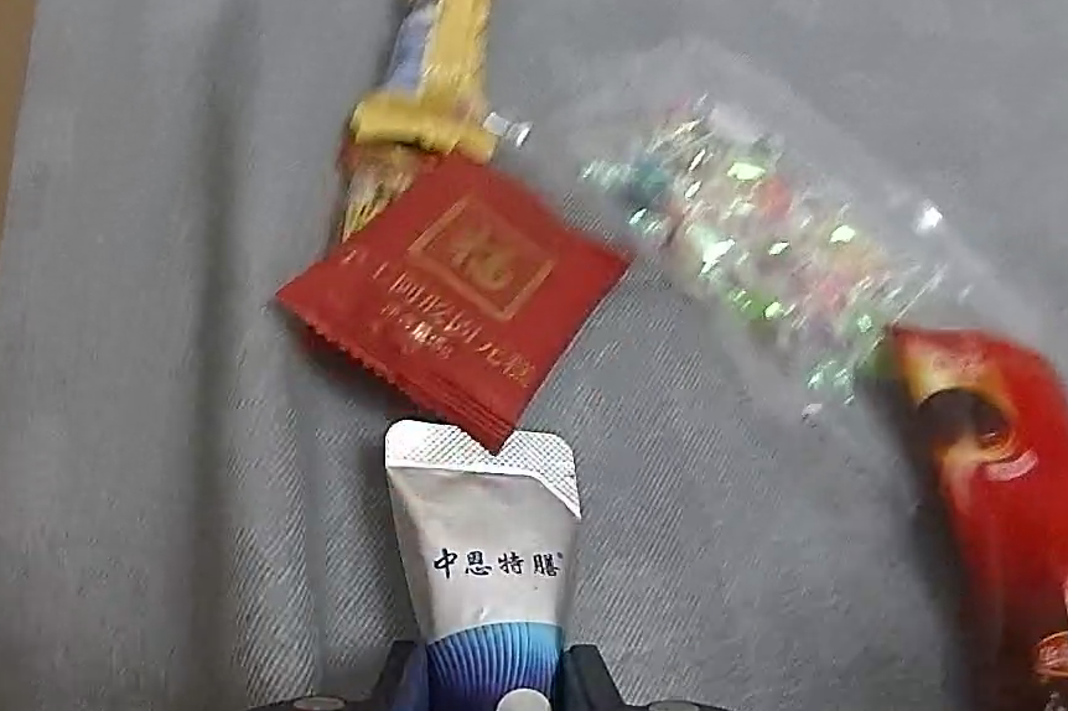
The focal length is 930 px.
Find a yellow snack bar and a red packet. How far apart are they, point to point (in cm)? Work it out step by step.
Yellow snack bar: at (431, 99), depth ≈ 24.1 cm
Red packet: at (465, 289), depth ≈ 20.8 cm
Offset across the image ≈ 6.0 cm
Depth offset = 24.1 - 20.8 = 3.3 cm
Straight-line distance = sqrt(offset across the image^2 + depth offset^2) = sqrt(6.0^2 + 3.3^2) = 6.8 cm
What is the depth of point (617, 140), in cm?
25.6
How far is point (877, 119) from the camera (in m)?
0.30
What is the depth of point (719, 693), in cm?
17.9
